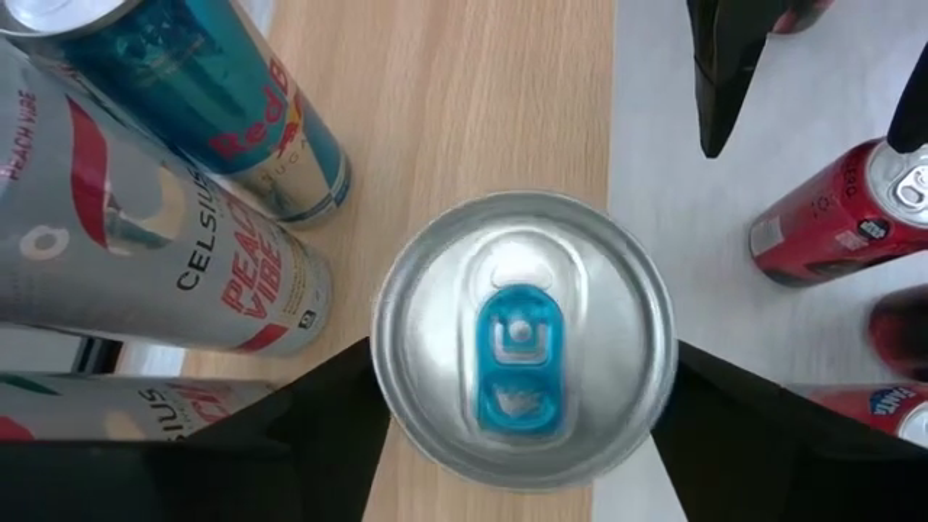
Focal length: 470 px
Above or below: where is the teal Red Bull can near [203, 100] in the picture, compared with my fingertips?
above
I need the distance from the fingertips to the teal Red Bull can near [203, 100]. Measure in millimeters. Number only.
111
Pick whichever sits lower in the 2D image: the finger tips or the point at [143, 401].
the point at [143, 401]
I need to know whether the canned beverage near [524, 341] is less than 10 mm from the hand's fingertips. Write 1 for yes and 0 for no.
0
